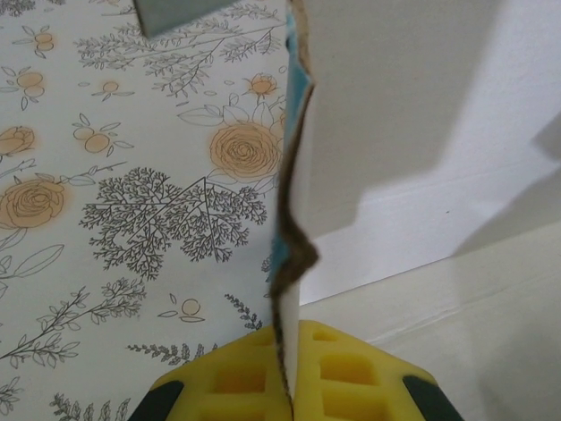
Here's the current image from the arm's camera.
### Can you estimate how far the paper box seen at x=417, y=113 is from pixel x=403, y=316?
roughly 10.4 centimeters

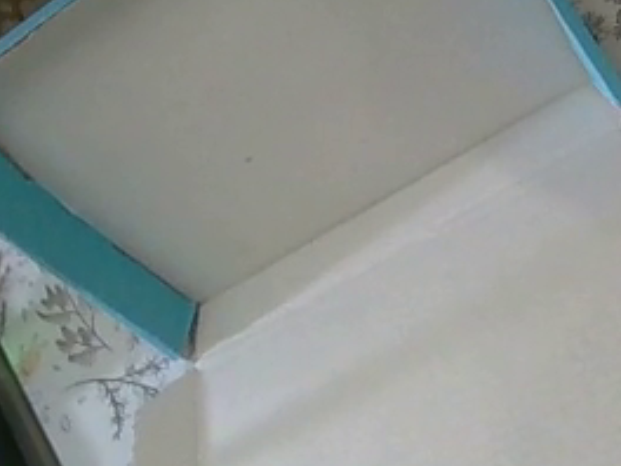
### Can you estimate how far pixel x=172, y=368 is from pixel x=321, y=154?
roughly 11.1 centimeters

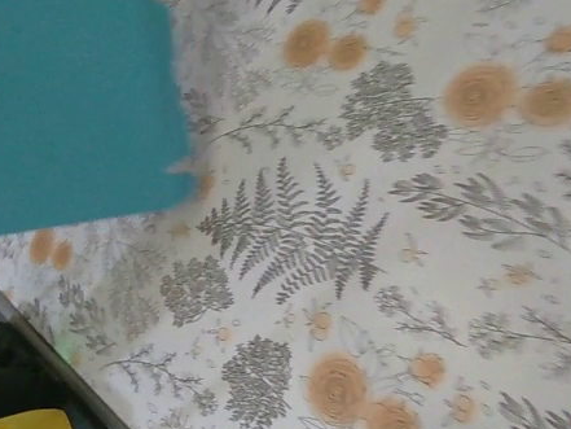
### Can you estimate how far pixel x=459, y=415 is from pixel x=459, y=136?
roughly 15.8 centimeters

